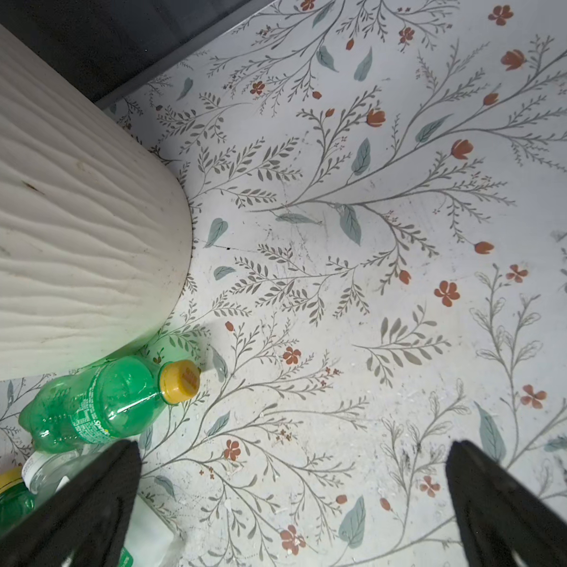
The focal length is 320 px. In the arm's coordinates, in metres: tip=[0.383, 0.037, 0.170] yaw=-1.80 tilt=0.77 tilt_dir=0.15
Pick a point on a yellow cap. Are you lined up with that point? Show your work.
Yellow cap: pixel (180, 381)
Where the gripper would land if lowered straight down: (362, 398)
Error right in the picture ≈ -0.133 m
Error up in the picture ≈ 0.011 m
Picture right, in the arm's axes = (cos(yaw), sin(yaw)) = (cos(-1.80), sin(-1.80)) = (-0.227, -0.974)
Picture up, in the arm's axes = (-sin(yaw), cos(yaw)) = (0.974, -0.227)
Move = error right · picture right + error up · picture up = -0.133 · (-0.227, -0.974) + 0.011 · (0.974, -0.227) = (0.041, 0.127) m
Target = tip + move = (0.383, 0.037) + (0.041, 0.127) = (0.424, 0.164) m
Length of the move = √(0.041² + 0.127²) = 0.133 m
Lined up (within 0.02 m)? 0.133 ≥ 0.02, so no
